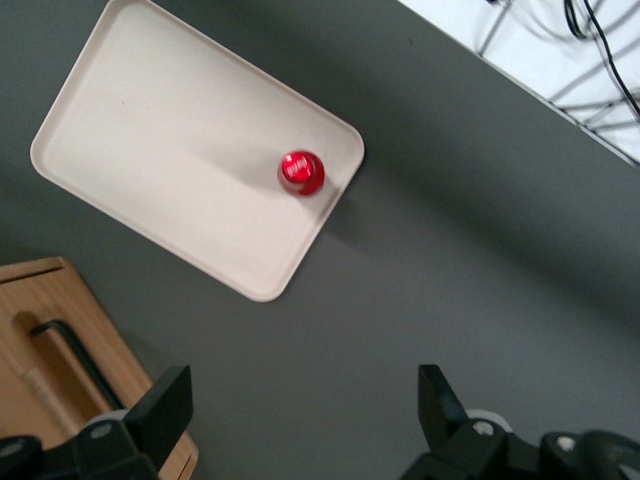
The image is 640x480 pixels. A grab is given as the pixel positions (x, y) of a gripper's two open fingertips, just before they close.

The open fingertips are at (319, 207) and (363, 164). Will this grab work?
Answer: No

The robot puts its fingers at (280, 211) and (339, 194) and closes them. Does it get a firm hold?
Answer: No

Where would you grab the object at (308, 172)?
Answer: [[271, 181], [331, 165]]

